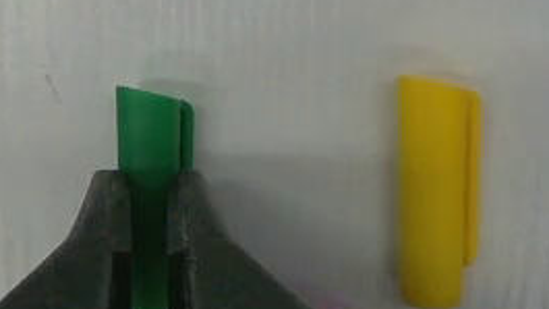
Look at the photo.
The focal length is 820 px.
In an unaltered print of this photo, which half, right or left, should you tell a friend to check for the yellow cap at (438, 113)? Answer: Right.
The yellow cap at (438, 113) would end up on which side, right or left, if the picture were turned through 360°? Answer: Right.
